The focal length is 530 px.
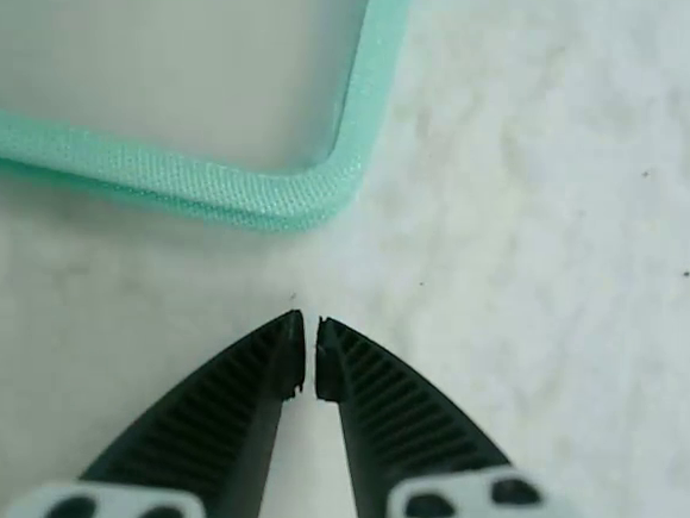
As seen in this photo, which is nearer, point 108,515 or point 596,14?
point 108,515

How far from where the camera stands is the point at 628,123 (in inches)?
6.10

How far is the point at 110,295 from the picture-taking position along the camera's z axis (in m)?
0.142

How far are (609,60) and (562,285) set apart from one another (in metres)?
0.067

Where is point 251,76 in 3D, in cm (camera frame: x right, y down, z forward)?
(-2.6, -5.1, 14.9)

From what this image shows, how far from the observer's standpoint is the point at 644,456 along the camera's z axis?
0.478ft

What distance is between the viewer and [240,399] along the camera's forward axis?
4.08 inches

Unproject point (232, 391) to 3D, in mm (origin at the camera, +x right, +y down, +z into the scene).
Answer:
(-22, 26, 106)

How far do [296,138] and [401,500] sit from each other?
10.2cm

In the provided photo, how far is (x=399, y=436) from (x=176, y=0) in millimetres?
128

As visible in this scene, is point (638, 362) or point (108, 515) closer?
point (108, 515)

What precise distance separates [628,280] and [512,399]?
4.7 cm

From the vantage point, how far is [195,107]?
14.7 cm

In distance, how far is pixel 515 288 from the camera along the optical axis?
148 mm

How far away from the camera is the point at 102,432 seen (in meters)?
0.138

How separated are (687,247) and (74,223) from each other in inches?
6.67

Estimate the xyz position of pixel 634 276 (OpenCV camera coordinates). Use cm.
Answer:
(8.1, 0.5, 15.1)

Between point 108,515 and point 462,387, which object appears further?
point 462,387

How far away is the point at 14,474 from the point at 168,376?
0.142 feet

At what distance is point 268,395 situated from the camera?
0.108 metres

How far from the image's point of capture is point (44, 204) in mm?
143
